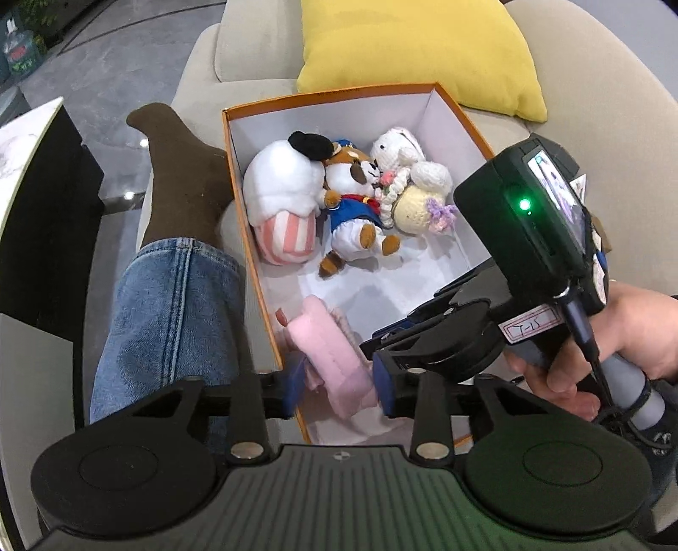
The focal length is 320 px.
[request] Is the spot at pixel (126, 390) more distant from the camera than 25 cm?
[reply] nope
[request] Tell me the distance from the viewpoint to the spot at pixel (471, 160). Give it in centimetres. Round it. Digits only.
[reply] 26
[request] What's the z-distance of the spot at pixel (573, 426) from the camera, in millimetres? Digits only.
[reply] 57
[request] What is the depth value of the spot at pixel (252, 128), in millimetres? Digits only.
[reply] 251
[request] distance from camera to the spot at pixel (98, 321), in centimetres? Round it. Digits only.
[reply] 63
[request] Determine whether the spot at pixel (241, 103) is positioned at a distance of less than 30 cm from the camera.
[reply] nope
